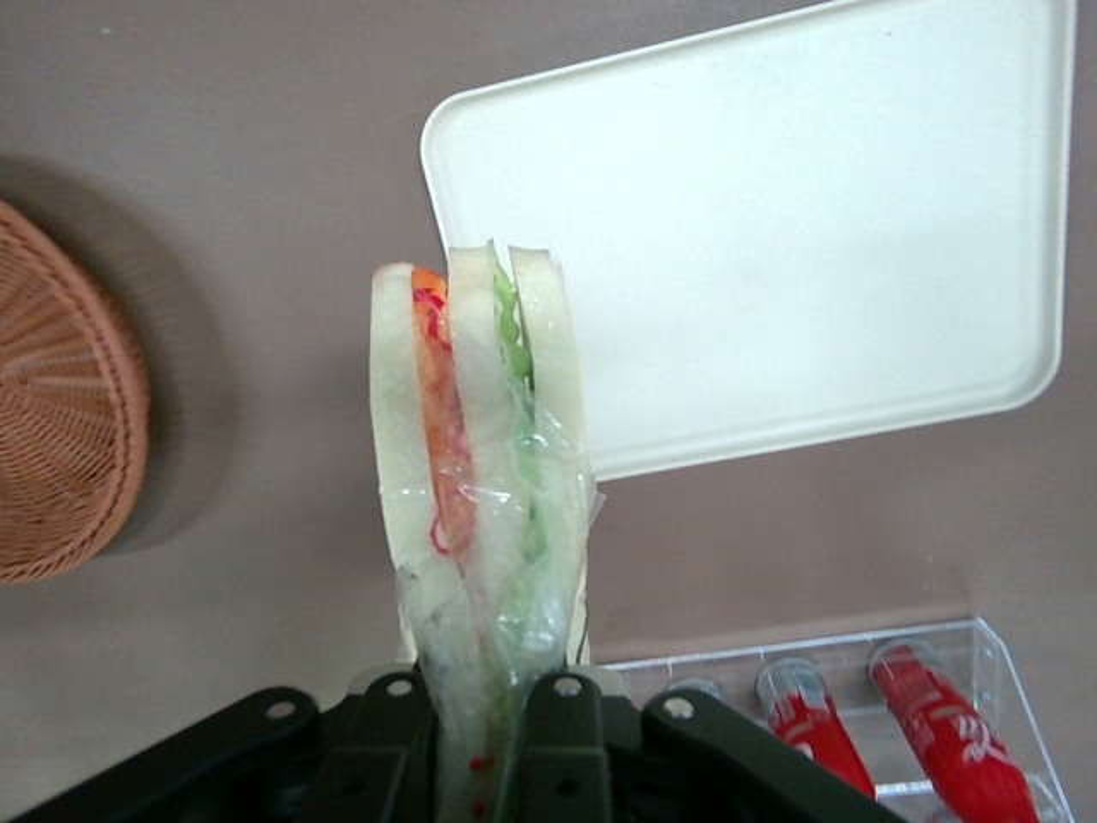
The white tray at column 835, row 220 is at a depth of 419 mm.
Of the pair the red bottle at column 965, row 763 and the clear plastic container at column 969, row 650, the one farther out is the clear plastic container.
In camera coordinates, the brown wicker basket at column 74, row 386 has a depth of 470 mm.
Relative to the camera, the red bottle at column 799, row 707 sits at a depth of 481 mm.
